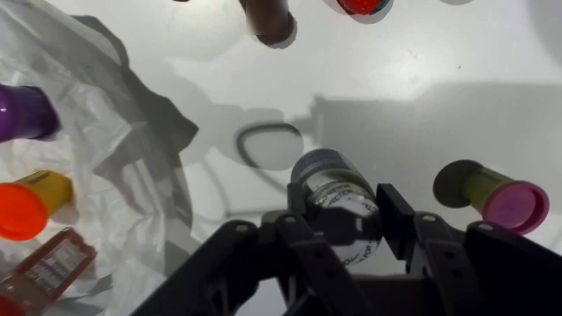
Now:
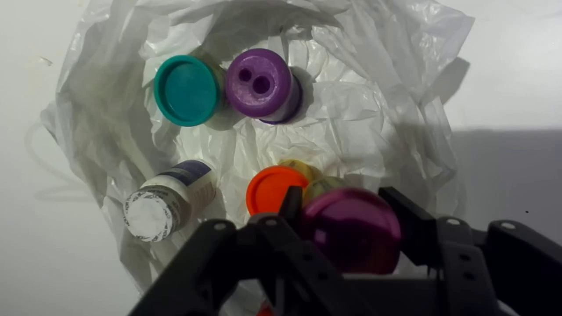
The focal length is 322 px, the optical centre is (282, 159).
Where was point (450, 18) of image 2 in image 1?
[120, 120]
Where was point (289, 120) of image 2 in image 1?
[42, 137]
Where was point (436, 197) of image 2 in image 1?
[134, 230]
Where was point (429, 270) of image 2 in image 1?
on the gripper
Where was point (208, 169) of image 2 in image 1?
out of view
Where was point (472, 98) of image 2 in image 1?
[200, 151]
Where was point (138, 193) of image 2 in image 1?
out of view
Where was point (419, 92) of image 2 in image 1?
[93, 167]
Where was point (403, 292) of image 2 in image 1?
on the gripper
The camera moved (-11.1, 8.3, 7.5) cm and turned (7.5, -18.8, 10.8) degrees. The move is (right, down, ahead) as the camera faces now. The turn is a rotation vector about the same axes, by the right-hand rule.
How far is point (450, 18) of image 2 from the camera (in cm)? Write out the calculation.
Same point in image 1: (120, 120)
Lens distortion: small
Without the rotation = (120, 120) rotated by (-7.5, 18.8, -10.8) degrees = (237, 183)
Disparity in x = 237 - 450 = -213 px
Pixels from centre = 237 - 282 = -45 px
Depth = (focal length * move right - pixels from centre * move ahead) / disparity = (322 * (-11.1) - (-45) * 7.5) / (-213) = (-3574.2 - (-337.5)) / (-213) = -3236.7 / (-213) = 15.2 cm
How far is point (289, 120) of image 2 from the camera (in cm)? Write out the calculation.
Same point in image 1: (42, 137)
Lens distortion: small
Without the rotation = (42, 137) rotated by (-7.5, 18.8, -10.8) degrees = (180, 209)
Disparity in x = 180 - 289 = -109 px
Pixels from centre = 180 - 282 = -102 px
Depth = (focal length * move right - pixels from centre * move ahead) / disparity = (322 * (-11.1) - (-102) * 7.5) / (-109) = (-3574.2 - (-765)) / (-109) = -2809.2 / (-109) = 25.8 cm
